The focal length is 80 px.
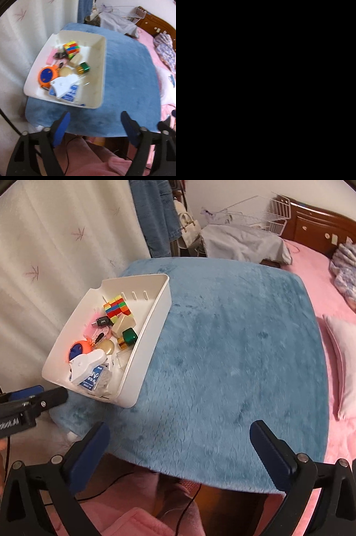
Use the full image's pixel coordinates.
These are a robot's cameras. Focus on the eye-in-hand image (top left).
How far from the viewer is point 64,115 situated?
0.343ft

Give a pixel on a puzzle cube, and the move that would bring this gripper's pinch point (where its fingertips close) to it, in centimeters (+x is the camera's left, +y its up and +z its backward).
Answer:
(71, 49), offset (8.0, 19.8, -18.8)

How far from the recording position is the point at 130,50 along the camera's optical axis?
17.84 inches

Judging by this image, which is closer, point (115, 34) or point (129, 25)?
point (115, 34)

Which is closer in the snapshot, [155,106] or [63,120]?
[63,120]

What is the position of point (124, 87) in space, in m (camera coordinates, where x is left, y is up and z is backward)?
(-0.163, 0.003, -0.353)

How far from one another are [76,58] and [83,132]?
0.286 m

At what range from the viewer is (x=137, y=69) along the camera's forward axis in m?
0.406

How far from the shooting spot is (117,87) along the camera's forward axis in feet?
1.143

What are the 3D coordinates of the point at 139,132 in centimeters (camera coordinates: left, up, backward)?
(-5.4, -4.7, -6.7)

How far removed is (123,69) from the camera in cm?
38.7

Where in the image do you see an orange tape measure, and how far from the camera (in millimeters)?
[47, 76], 288 millimeters

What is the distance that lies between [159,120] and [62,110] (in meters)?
0.504

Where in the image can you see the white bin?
(102,70)

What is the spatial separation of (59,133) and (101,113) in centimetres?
24.1

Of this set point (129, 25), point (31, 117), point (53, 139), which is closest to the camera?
point (53, 139)

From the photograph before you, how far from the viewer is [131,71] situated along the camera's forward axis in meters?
0.391

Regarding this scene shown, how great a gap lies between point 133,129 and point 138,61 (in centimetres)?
49.1

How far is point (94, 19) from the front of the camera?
0.770 meters

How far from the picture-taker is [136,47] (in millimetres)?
482
